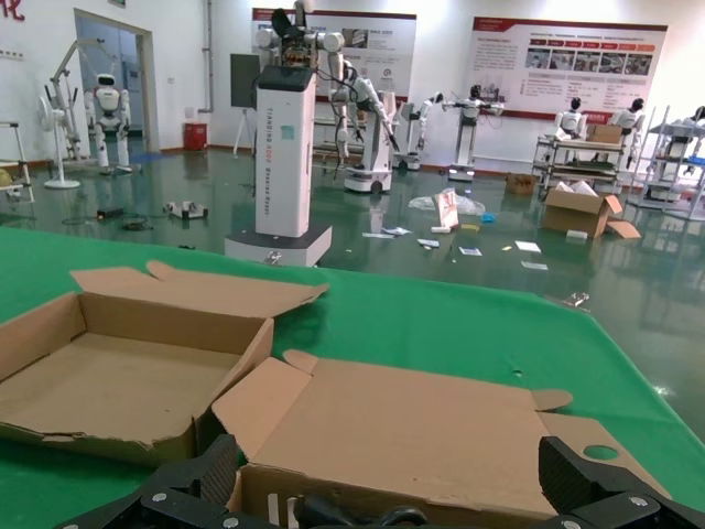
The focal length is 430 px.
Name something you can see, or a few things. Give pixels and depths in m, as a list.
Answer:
- empty box (120, 381): 0.442 m

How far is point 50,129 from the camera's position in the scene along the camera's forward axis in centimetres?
509.2

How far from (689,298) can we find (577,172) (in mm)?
2873

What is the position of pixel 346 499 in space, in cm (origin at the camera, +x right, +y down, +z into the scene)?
(-0.6, 15.2, 28.0)

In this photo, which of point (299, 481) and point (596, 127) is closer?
point (299, 481)

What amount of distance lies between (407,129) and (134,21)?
410.6 cm

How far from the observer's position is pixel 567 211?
178.67 inches

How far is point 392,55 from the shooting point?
6.370 meters

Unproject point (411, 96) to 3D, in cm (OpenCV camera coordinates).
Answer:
(85.4, -258.1, 650.8)

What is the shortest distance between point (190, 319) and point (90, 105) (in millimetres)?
6361

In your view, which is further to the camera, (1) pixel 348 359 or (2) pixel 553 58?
(2) pixel 553 58

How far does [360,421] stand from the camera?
14.67 inches

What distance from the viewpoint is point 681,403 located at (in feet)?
6.166

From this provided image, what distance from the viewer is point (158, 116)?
6504 mm

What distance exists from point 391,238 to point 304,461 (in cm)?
362.8

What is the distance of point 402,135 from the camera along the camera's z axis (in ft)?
21.636

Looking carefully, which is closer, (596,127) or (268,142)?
(268,142)

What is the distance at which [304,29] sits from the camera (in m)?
2.475
